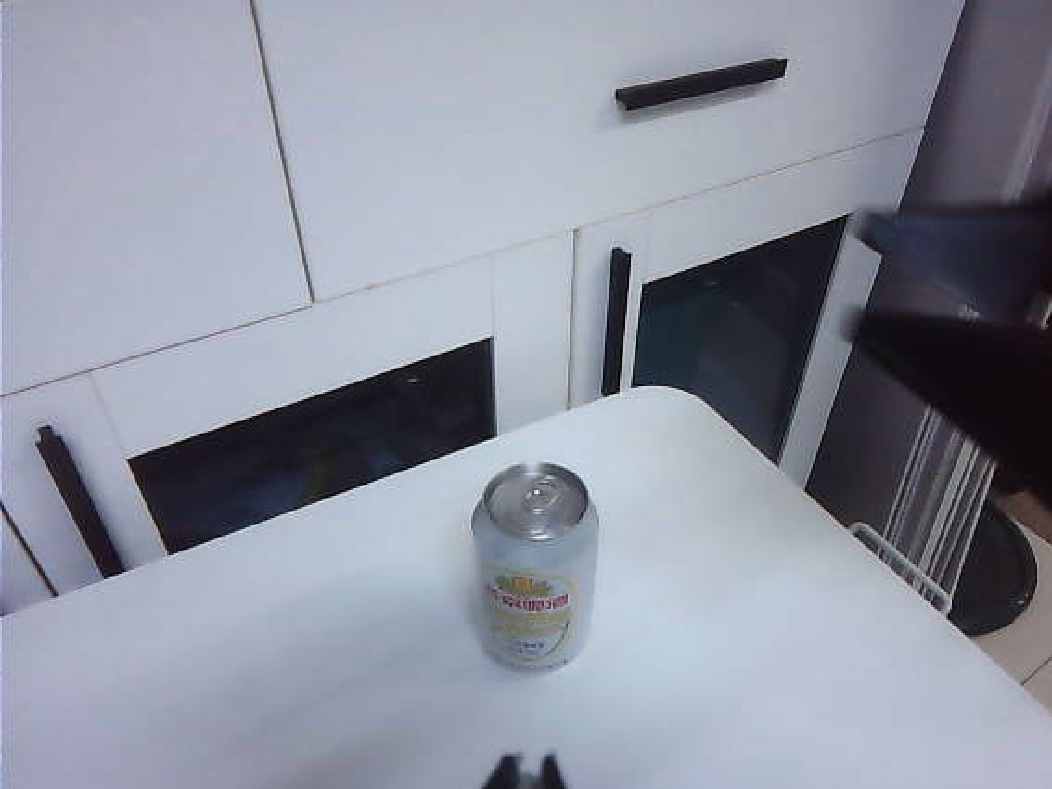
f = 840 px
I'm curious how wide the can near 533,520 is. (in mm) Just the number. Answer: 59
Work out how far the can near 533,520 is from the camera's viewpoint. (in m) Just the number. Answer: 0.417
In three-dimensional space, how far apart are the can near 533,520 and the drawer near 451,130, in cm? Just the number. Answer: 26.3
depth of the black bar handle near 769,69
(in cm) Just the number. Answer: 63.3
